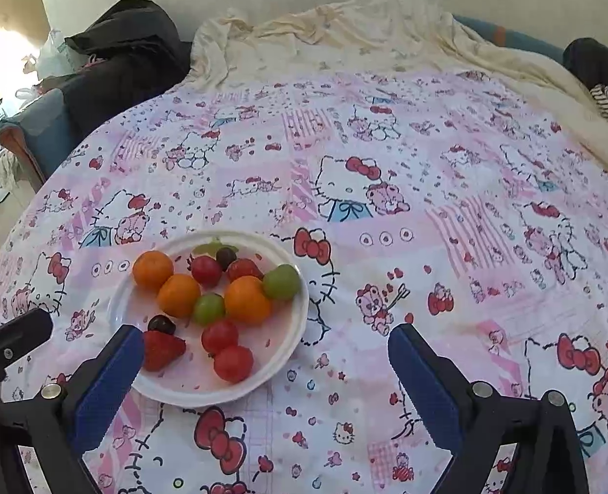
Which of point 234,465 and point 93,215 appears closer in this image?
point 234,465

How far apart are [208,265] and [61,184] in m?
0.349

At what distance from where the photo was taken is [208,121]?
58.1 centimetres

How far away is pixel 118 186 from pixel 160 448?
1.317 feet

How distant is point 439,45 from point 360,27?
13.75 inches

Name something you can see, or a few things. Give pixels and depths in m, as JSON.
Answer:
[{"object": "pink cartoon-cat bedspread", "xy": [425, 189], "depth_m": 0.358}, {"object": "round white plate", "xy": [283, 351], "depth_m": 0.233}]

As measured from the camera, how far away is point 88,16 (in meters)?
0.917

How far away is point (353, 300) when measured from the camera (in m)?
0.277

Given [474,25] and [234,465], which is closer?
[234,465]

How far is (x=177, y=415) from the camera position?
20.6 centimetres

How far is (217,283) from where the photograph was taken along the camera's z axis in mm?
300

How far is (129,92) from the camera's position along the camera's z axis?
0.786 meters

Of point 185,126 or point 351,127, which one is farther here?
point 185,126

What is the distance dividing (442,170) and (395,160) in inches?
2.77

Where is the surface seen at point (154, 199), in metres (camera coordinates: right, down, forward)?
(-0.213, -0.069, 0.390)

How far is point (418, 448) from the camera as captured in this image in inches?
6.61

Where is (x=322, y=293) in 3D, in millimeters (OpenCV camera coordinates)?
(18, 44, 284)

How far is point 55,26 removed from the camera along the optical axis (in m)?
0.872
